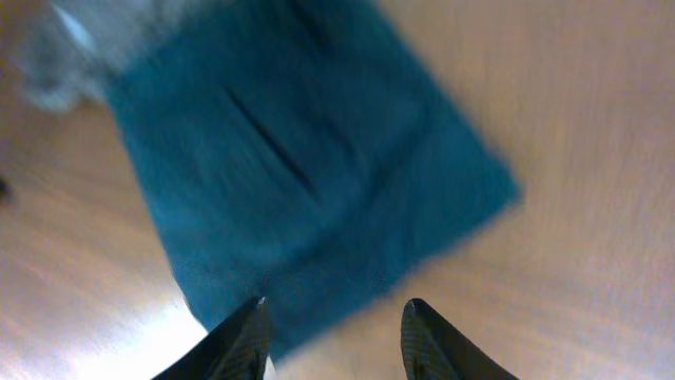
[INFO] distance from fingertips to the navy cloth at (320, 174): 7.2 in
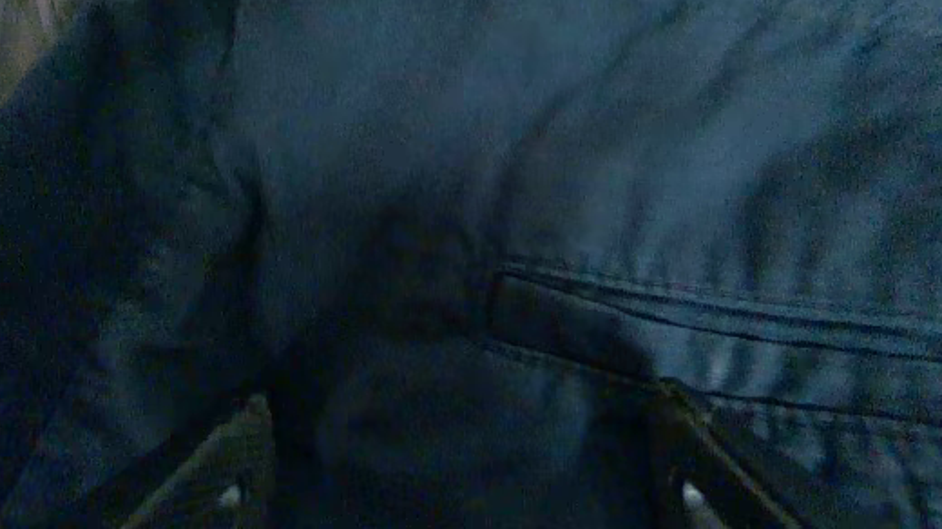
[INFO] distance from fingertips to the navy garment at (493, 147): 1.9 in
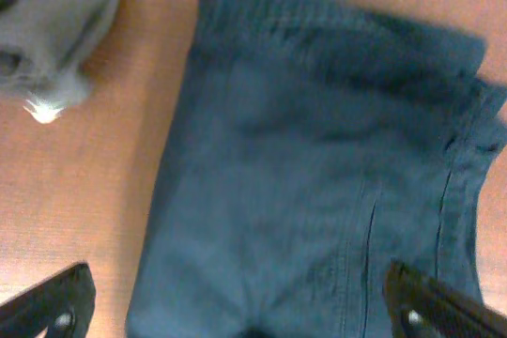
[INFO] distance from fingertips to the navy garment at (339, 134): 5.7 in
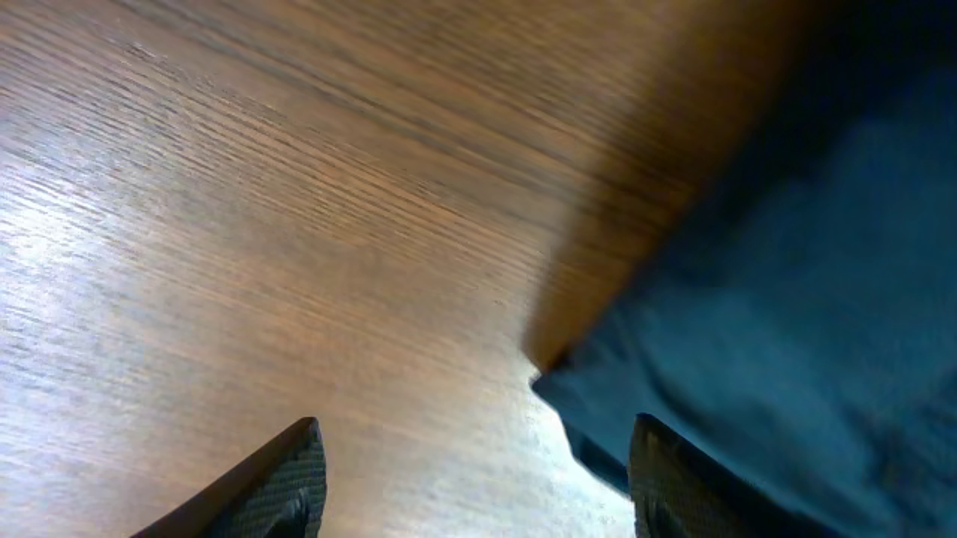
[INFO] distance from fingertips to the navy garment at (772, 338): 3.8 in
